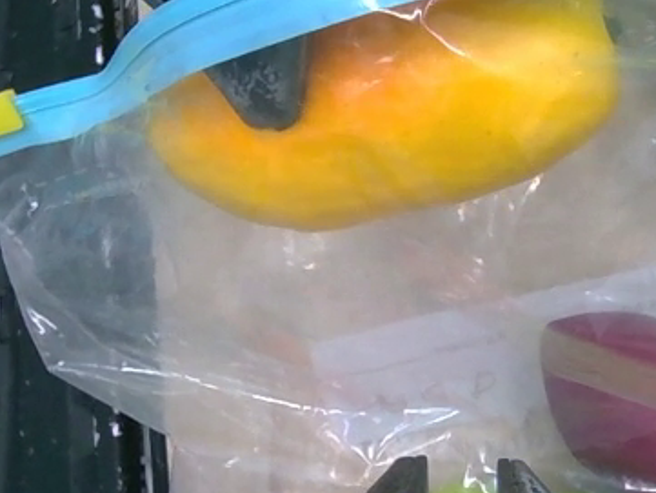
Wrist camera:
Does the spot at pixel (x=484, y=441) or the spot at pixel (x=160, y=50) sit farther from the camera? The spot at pixel (x=484, y=441)
For this image, determine the depth of the spot at pixel (x=422, y=40). Use centimeters. 15.4 cm
distance camera the spot at pixel (x=318, y=477)
Use centimeters. 26.4 cm
What depth would a depth sensor at the camera report for the spot at pixel (x=422, y=261) (centimeters)? 27.0 cm
